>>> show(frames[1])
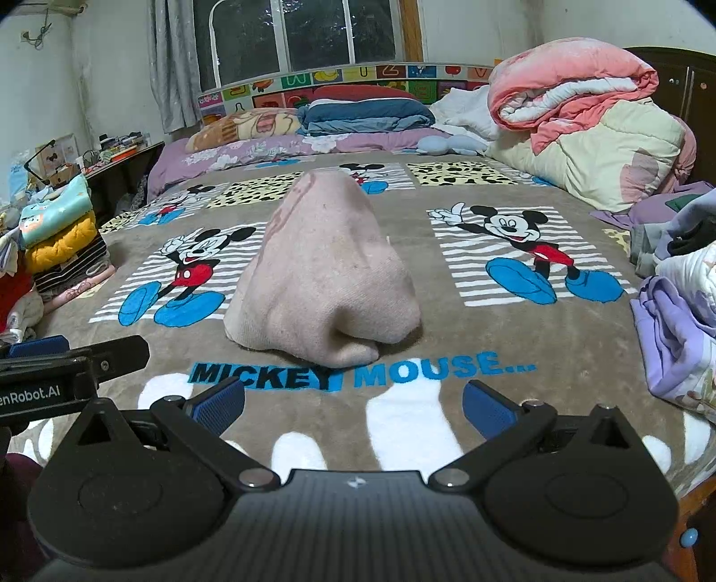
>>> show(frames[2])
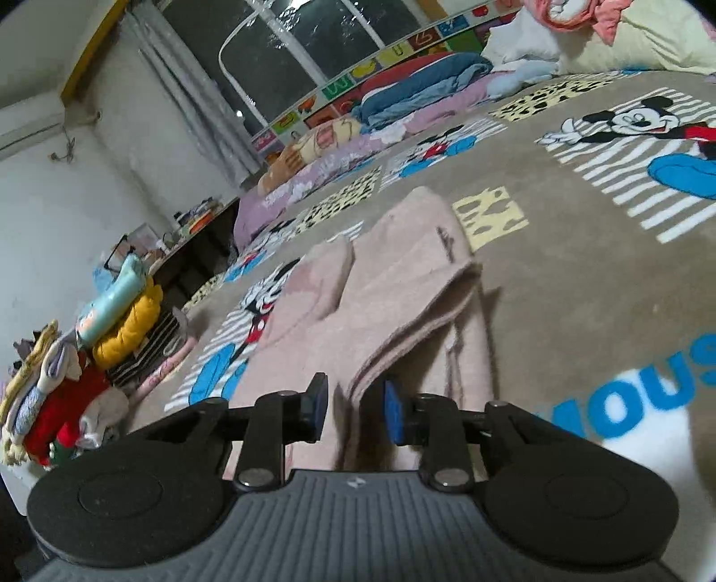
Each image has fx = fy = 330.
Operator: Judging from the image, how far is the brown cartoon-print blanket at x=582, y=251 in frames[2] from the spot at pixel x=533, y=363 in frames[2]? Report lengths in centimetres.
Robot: 10.0 cm
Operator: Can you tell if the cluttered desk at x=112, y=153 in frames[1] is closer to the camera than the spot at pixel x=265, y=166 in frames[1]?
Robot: No
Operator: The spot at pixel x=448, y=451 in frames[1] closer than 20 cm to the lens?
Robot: No
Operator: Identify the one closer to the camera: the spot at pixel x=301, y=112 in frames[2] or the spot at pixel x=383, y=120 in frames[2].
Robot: The spot at pixel x=383, y=120 in frames[2]
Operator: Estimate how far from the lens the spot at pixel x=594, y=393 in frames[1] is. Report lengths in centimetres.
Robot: 25.4 cm
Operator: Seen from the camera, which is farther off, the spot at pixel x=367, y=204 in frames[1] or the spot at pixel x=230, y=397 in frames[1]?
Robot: The spot at pixel x=367, y=204 in frames[1]
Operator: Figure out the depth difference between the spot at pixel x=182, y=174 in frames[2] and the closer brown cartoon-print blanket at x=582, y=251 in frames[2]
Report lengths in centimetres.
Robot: 166.7 cm
